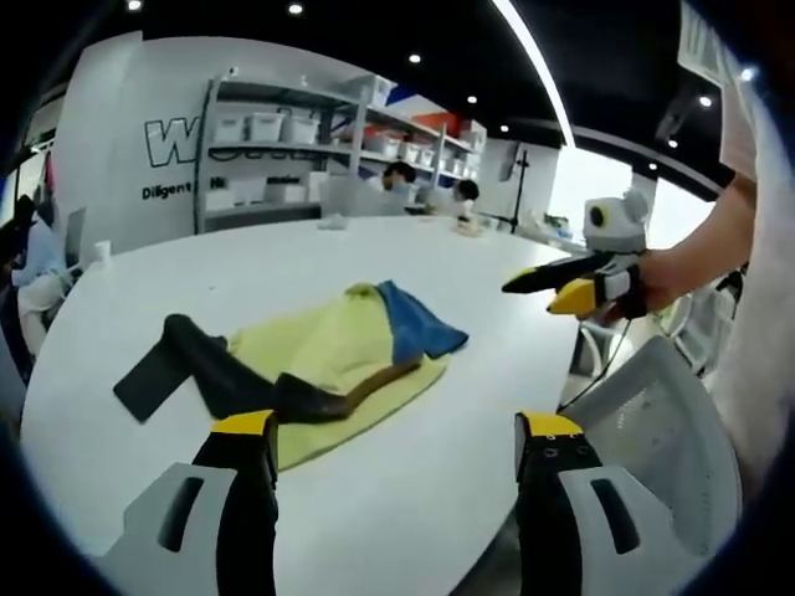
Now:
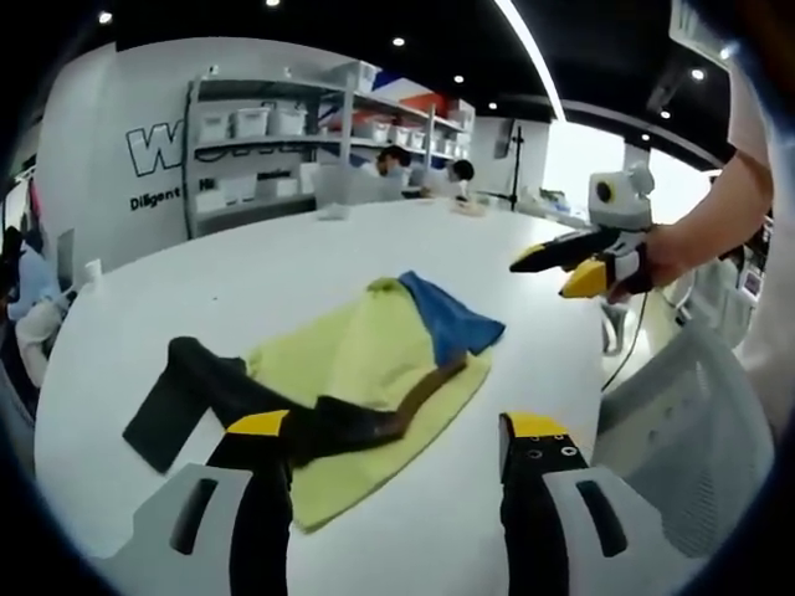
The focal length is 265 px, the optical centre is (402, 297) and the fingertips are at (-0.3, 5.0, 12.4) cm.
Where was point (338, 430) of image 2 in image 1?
[293, 405]
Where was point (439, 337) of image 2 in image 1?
[401, 339]
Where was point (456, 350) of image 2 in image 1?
[414, 352]
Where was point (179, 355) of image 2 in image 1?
[173, 330]
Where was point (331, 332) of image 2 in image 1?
[303, 324]
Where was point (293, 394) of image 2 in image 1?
[262, 371]
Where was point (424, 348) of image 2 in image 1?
[384, 347]
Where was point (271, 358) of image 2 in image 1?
[249, 340]
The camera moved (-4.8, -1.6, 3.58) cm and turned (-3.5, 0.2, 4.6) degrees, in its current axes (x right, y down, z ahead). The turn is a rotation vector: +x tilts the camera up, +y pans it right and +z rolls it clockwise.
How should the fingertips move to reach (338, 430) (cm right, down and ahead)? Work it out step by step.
Same point in image 1: (293, 405)
Lens distortion: too large to triangulate
Depth ≈ 20.5 cm
Right of the camera ≈ -5.6 cm
Down from the camera ≈ 11.6 cm
Offset = (right, down, depth) − fingertips = (-5.6, 11.6, 20.5) − (-0.3, 5.0, 12.4) = (-5.3, 6.6, 8.1) cm
Between the fingers? no
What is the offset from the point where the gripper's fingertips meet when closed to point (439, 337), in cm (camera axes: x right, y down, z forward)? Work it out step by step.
Same point in image 1: (401, 339)
Lens distortion: small
With the camera's turn undone = (401, 339) rotated by (3.5, -0.2, -4.6) degrees = (403, 323)
Disparity in x = 403 − 439 = -36 px
Pixels from centre = 403 − 402 = 1 px
Depth = (focal length × move right − pixels from centre × move ahead) ÷ disparity = (265 × (-4.8) − 1 × 3.58) ÷ (-36) = (-1272 − 3.58) ÷ (-36) = -1275.58 ÷ (-36) = 35.4 cm
Right of the camera = (x − centre x) × depth ÷ focal length = (439 − 402) × 35.4 ÷ 265 = 4.9 cm
Down from the camera = (y − centre y) × depth ÷ focal length = (337 − 297) × 35.4 ÷ 265 = 5.3 cm
Offset = (right, down, depth) − fingertips = (4.9, 5.3, 35.4) − (-0.3, 5.0, 12.4) = (5.2, 0.3, 23.0) cm
Between the fingers? no
